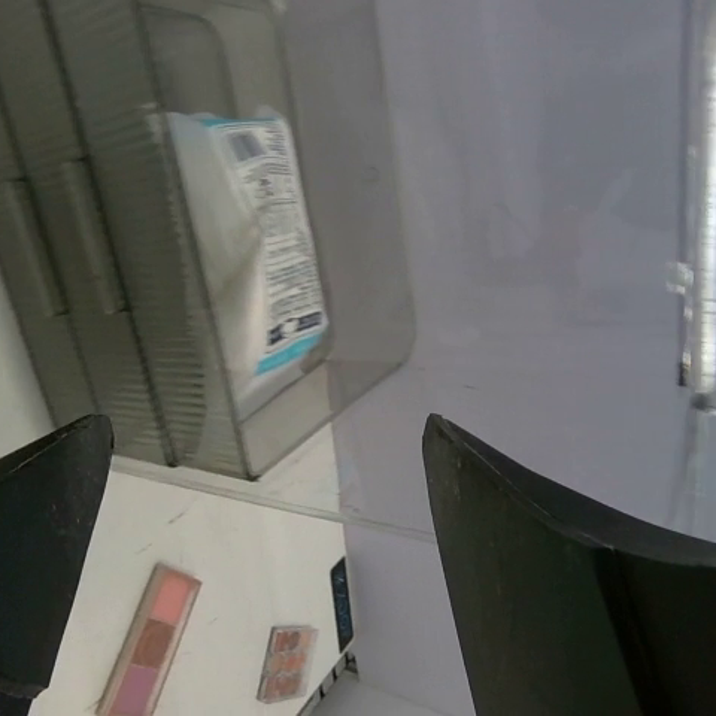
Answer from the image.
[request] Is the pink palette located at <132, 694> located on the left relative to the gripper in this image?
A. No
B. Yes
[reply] B.
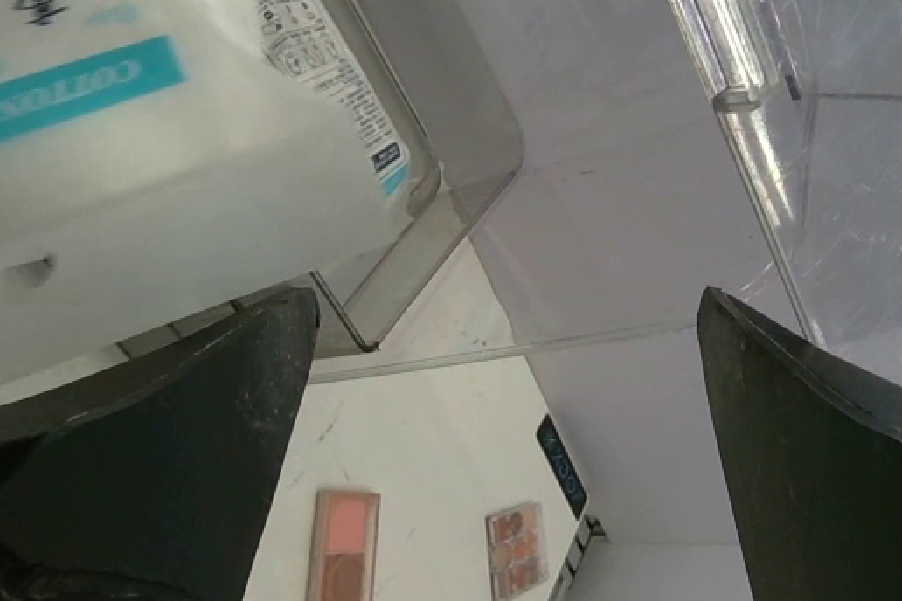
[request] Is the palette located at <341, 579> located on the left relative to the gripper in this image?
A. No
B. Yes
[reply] B.
